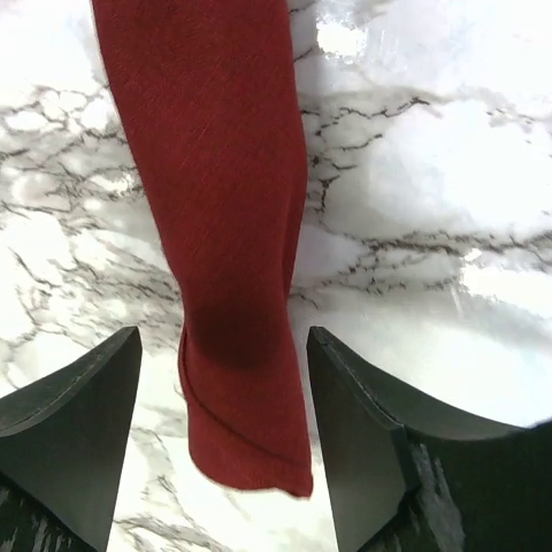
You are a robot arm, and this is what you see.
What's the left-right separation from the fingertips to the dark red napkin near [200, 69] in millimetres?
Left by 5 mm.

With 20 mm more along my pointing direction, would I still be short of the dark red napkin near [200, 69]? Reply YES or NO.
YES.

